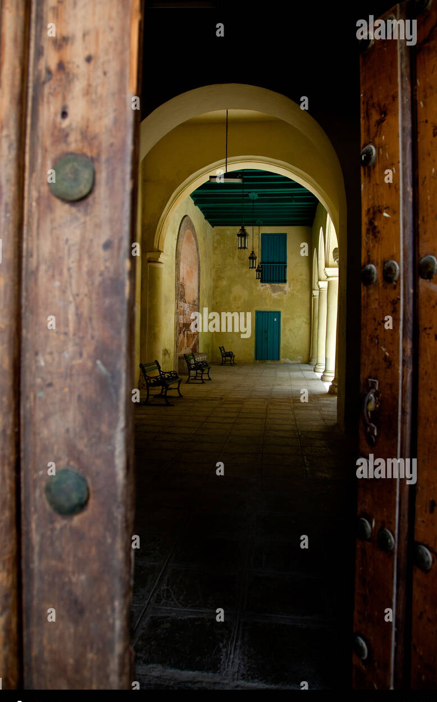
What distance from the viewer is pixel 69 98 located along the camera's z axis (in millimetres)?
773

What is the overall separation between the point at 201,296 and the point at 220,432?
11005 millimetres

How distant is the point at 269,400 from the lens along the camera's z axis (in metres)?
8.49

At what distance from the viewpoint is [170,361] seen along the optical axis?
11.6 metres

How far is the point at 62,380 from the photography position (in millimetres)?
783

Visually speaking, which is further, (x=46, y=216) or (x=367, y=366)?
(x=367, y=366)

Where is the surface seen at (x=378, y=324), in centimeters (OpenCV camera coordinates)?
(44, -7, 113)

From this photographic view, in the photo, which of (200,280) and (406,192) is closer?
(406,192)

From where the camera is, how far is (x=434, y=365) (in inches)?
40.9

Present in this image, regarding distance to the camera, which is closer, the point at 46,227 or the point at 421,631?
the point at 46,227

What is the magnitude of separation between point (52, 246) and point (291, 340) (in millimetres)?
18359

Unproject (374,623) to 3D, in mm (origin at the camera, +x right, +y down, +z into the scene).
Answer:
(434, 755, 1134)

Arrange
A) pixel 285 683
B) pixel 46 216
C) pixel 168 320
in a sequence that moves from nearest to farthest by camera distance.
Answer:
pixel 46 216 → pixel 285 683 → pixel 168 320

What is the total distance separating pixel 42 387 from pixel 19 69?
637 millimetres

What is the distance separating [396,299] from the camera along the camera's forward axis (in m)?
1.09

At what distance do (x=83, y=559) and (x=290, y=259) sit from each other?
18.7 meters

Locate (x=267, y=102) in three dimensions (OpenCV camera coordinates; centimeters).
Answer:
(60, -309, 504)

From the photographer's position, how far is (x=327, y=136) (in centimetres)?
486

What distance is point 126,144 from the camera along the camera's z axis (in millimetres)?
753

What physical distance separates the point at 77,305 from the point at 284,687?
162 centimetres

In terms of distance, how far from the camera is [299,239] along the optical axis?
18.4 meters

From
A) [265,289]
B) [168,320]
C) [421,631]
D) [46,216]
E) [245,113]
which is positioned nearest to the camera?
[46,216]

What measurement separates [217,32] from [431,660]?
545cm
